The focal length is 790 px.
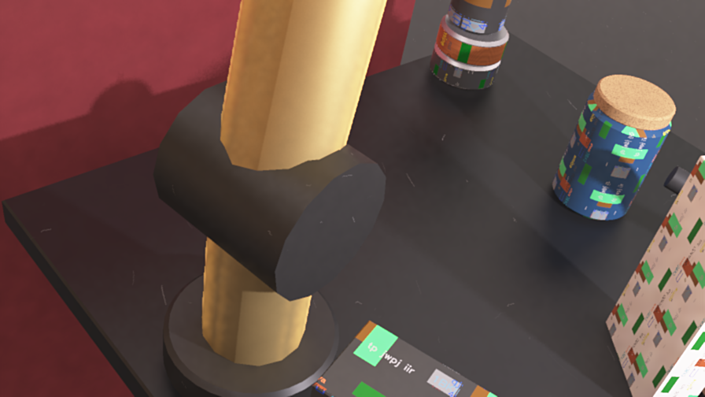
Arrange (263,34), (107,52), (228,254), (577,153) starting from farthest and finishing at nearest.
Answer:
(107,52)
(577,153)
(228,254)
(263,34)

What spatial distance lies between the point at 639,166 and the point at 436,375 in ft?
1.43

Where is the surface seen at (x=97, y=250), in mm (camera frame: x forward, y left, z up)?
(678, 220, -45)

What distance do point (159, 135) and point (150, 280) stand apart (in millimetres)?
422

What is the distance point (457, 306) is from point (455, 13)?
0.40 metres

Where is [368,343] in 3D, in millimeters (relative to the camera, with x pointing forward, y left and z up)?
(442, -9, -81)

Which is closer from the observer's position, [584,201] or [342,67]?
[342,67]

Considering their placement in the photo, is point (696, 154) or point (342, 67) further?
point (696, 154)

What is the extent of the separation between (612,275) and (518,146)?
204mm

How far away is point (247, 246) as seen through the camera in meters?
0.47

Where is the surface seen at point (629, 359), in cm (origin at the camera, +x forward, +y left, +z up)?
(66.5, -23.4, -13.6)

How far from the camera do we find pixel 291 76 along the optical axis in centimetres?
42.5

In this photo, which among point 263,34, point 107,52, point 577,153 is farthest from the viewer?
point 107,52

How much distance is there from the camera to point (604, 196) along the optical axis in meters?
0.80

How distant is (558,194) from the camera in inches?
32.82

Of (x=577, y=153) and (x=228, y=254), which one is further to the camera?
(x=577, y=153)

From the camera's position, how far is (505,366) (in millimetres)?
656

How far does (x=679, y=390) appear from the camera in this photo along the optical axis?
2.024 ft

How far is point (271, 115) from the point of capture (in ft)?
1.44

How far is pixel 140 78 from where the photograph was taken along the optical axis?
968mm

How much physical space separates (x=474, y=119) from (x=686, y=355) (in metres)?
0.42

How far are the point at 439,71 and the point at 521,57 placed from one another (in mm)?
156

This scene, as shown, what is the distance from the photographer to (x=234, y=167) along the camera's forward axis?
46.7 centimetres
